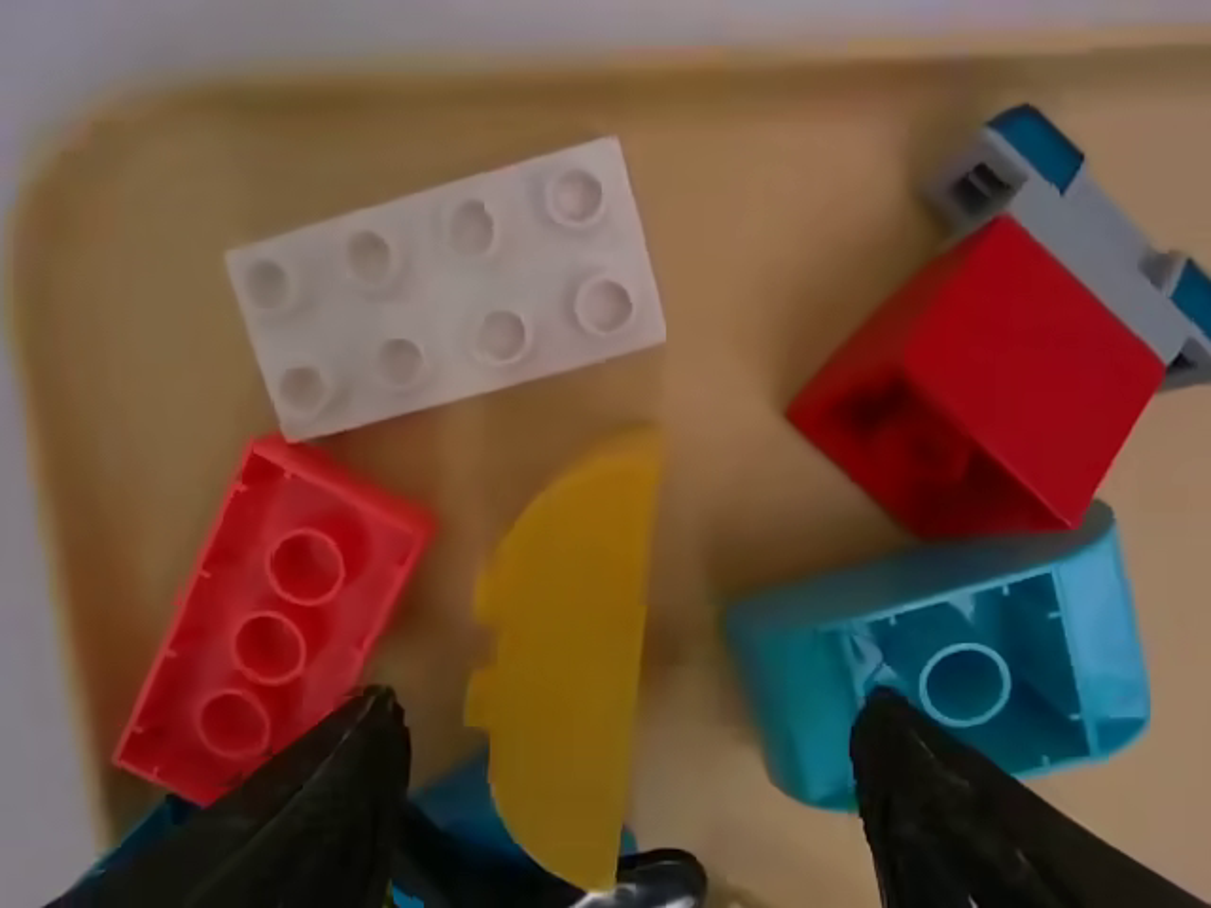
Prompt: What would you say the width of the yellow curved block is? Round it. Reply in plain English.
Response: The width of the yellow curved block is 2 cm.

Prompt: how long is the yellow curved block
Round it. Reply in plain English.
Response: A ruler laid along the yellow curved block would read about 6 cm.

